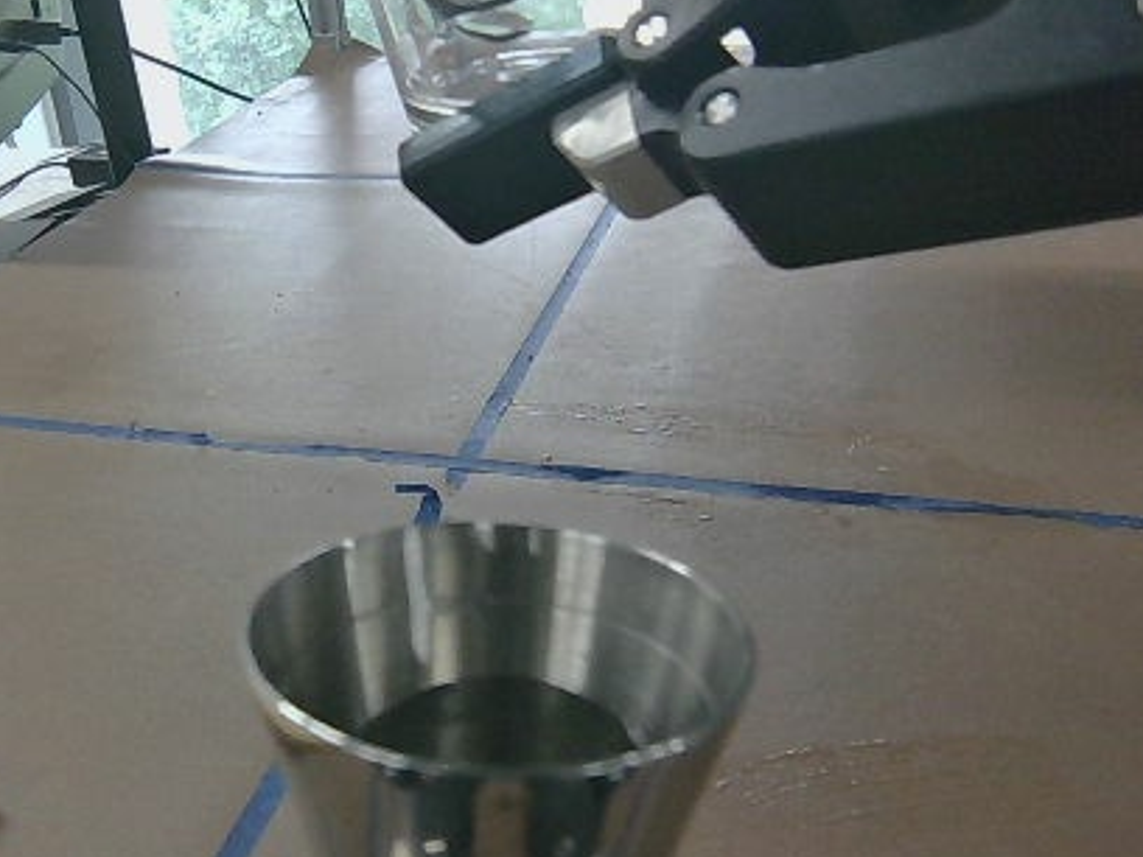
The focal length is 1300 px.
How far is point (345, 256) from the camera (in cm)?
85.0
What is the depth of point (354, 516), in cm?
56.1
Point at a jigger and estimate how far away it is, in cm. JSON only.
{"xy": [502, 704], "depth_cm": 16.9}
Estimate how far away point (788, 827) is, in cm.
38.4
